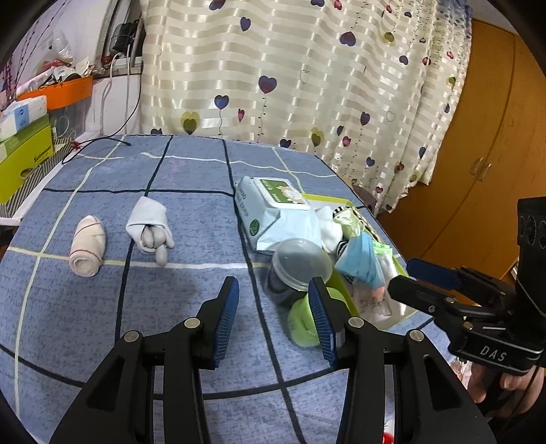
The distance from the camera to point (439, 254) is 0.805m.
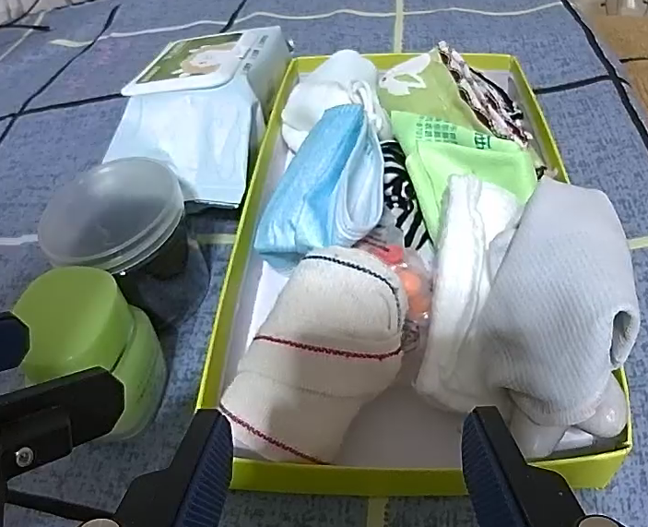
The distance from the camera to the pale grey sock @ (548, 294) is 0.174m.
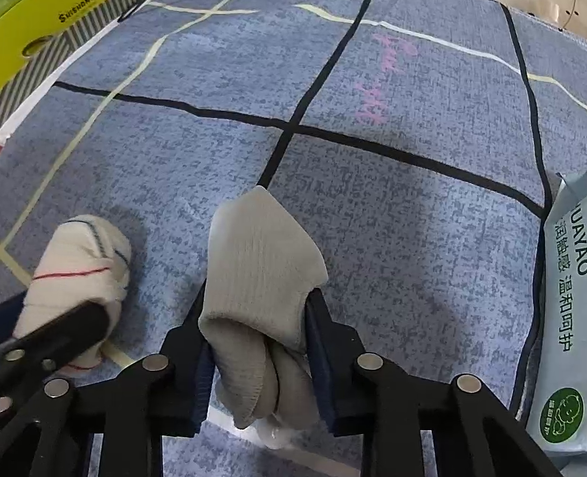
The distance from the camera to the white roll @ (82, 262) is 0.126m.
